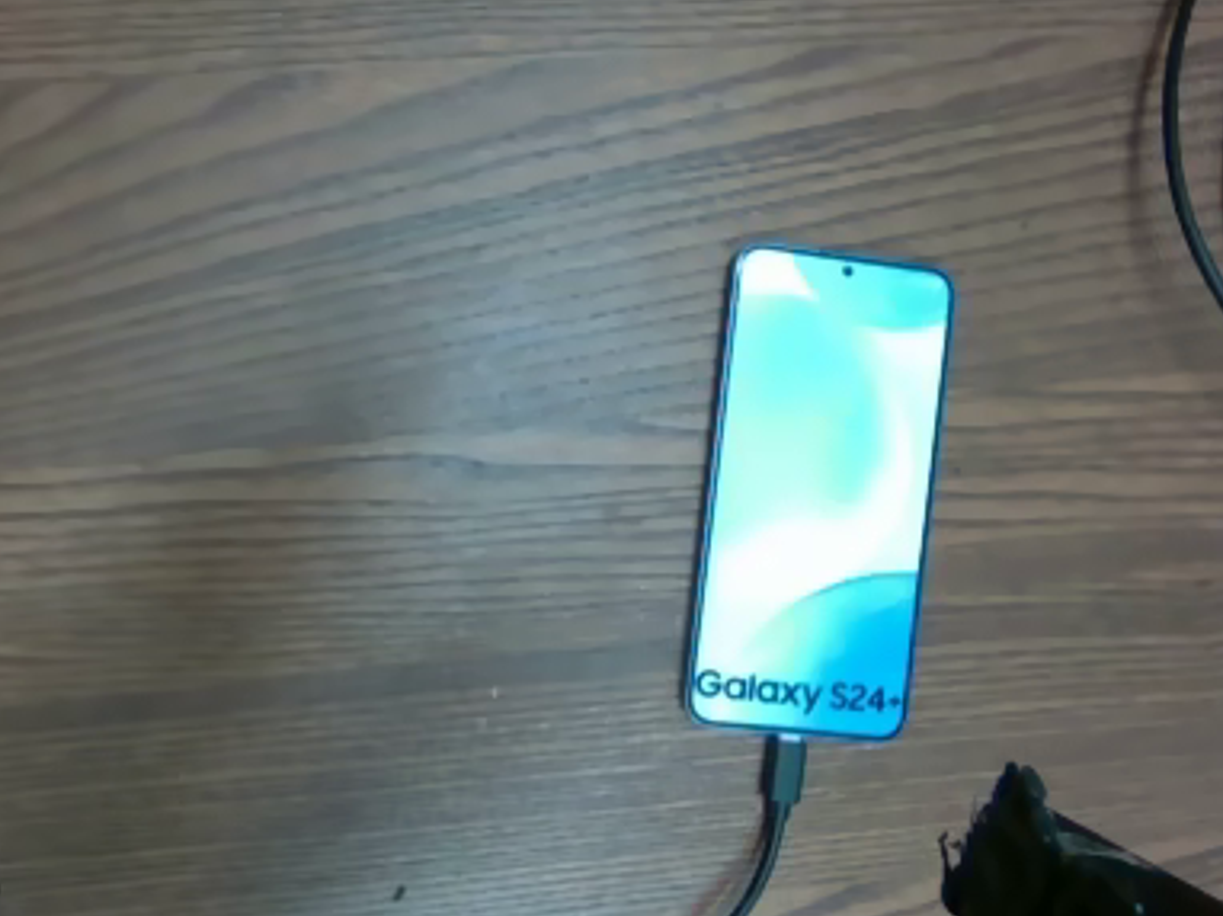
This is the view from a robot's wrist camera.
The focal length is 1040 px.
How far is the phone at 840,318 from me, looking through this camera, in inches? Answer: about 13.4 inches
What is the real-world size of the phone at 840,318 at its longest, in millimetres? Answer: about 156 millimetres
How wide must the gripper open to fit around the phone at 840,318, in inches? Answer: about 2.9 inches
